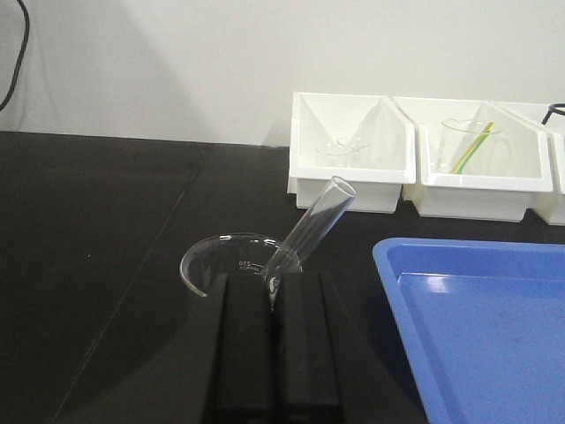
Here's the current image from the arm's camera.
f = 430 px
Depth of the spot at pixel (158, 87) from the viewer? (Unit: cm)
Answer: approximately 77.5 cm
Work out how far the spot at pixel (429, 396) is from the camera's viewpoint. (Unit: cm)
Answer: approximately 26.5 cm
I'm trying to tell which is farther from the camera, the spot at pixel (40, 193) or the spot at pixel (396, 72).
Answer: the spot at pixel (396, 72)
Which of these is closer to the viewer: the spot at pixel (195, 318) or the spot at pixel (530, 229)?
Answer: the spot at pixel (195, 318)
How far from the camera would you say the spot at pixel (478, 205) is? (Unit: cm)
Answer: approximately 53.9 cm
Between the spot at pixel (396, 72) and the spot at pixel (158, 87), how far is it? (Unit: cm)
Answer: approximately 41.6 cm
